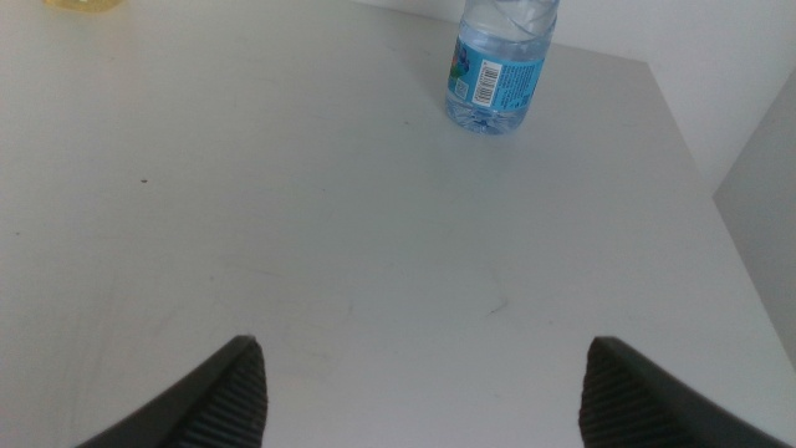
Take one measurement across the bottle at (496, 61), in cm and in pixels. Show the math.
Actual size ≈ 6.1 cm
Edge pixels: (455, 52), (540, 71)
Size in the image = √((540 − 455)² + (71 − 52)²) = 87 px
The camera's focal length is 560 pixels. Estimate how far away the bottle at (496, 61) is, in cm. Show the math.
Distance = focal length × actual size ÷ size in the image = 560 × 6.1 ÷ 87 = 39.3 cm
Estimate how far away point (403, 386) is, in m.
0.255
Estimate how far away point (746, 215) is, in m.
0.611
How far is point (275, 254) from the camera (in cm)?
30.2
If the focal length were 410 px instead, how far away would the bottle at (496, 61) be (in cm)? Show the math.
Distance = focal length × actual size ÷ size in the image = 410 × 6.1 ÷ 87 = 28.7 cm
